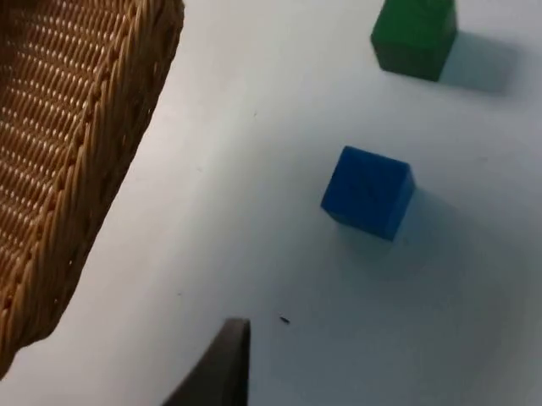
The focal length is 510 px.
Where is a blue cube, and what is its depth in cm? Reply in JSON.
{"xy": [369, 192], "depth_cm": 36.1}
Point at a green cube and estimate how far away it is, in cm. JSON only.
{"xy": [412, 38], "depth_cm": 38.5}
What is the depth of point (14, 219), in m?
0.312
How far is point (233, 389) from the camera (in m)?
0.086
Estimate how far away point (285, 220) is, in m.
0.432
